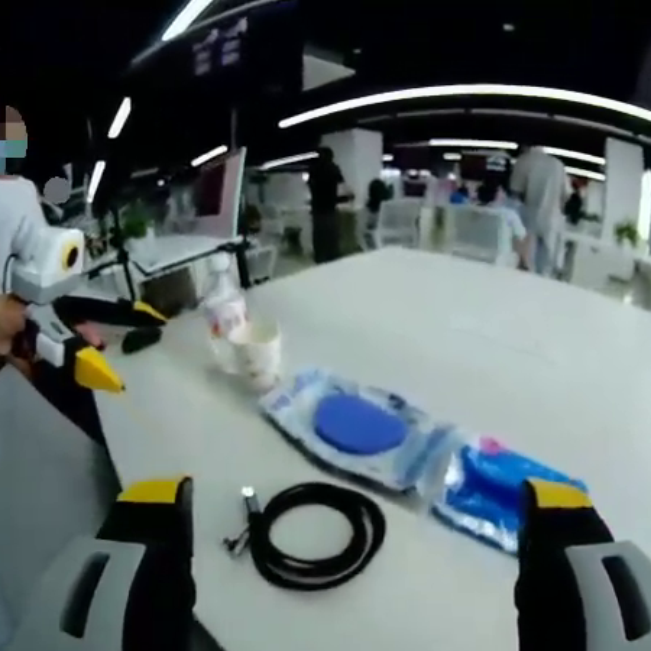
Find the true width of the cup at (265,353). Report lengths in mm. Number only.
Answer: 60
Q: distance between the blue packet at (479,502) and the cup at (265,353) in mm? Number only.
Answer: 285
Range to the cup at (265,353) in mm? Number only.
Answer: 361
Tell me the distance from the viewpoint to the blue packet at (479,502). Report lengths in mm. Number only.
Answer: 225
